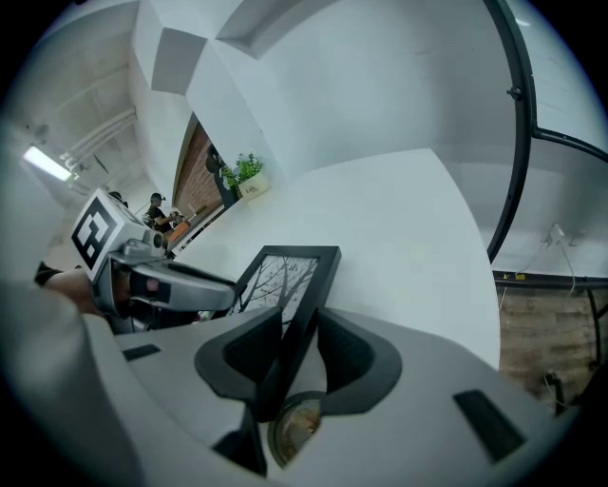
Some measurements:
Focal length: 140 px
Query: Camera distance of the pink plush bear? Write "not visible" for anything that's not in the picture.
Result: not visible
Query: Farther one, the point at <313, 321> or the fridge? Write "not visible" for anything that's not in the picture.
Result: not visible
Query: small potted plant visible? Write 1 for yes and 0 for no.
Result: 1
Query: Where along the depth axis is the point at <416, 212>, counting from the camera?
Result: 15.0 cm
